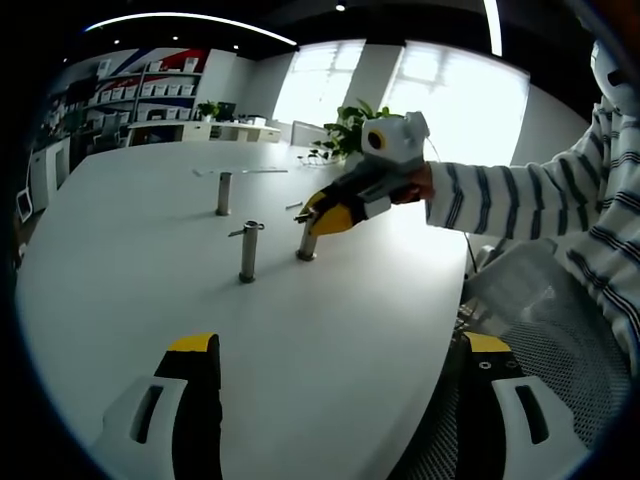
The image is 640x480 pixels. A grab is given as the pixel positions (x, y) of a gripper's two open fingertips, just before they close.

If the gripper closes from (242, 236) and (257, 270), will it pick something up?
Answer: Yes

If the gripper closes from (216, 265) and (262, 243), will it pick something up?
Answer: Yes

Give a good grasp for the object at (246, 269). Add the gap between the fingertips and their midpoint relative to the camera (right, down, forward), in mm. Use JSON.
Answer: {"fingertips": [[224, 249], [262, 254]], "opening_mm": 38, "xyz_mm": [-88, 7, 189]}

